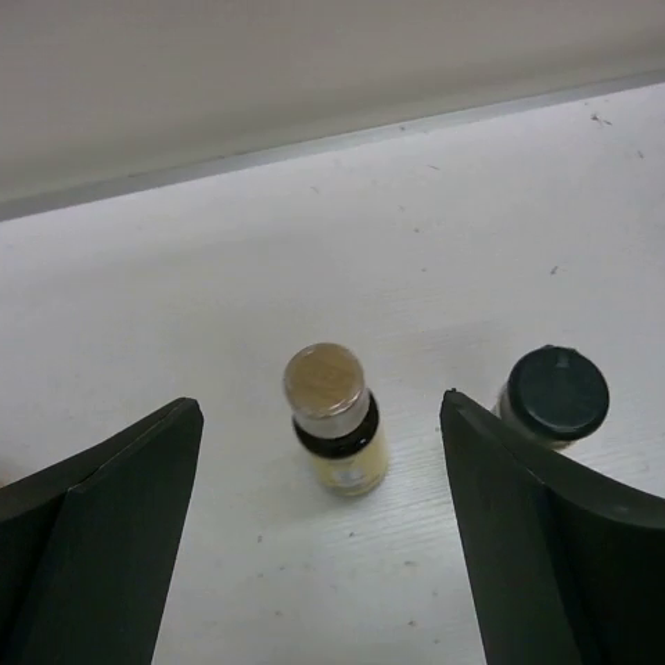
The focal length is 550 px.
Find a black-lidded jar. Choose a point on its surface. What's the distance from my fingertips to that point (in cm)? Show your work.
Where the fingertips would meet: at (319, 408), depth ≈ 14.9 cm
Black-lidded jar: at (554, 394), depth ≈ 22.3 cm
Ahead = object depth - fingertip depth = 22.3 - 14.9 = 7.4 cm
Right of the fingertips ≈ 9.4 cm
Down from the fingertips ≈ 0.4 cm
Distance = √(ahead² + right² + down²) = √(7.4² + 9.4² + 0.4²) = 12.0 cm
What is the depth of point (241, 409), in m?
0.34
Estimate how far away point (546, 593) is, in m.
0.08
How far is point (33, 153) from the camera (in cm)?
40.7
